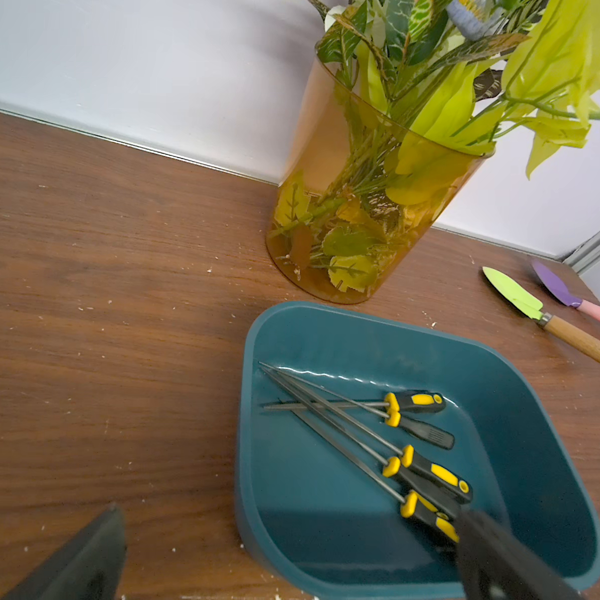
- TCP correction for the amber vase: 0.071 meters to the right, then 0.058 meters up
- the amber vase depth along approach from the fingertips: 0.236 meters
